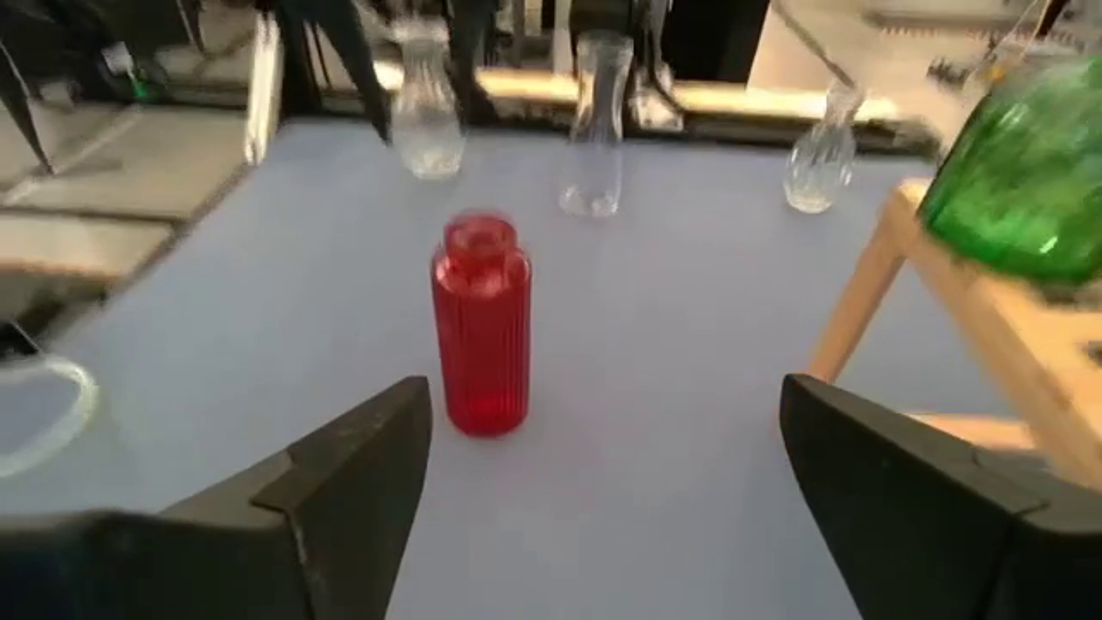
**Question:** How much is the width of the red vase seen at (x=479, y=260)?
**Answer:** 0.048 m

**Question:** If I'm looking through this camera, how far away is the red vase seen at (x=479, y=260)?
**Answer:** 0.271 m

